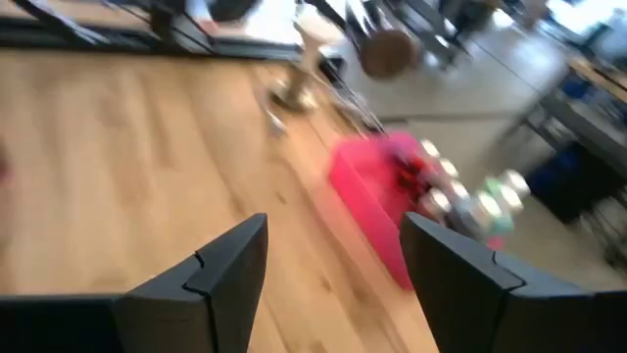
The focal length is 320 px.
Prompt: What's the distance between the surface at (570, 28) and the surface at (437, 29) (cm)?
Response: 259.3

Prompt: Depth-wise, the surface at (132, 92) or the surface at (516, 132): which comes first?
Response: surface at (132, 92)

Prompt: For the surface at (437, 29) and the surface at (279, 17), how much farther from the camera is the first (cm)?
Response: 222.8

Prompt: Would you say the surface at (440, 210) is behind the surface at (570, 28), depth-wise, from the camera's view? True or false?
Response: false

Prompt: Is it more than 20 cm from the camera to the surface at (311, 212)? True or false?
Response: true

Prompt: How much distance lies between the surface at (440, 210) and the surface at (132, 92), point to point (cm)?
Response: 51.7

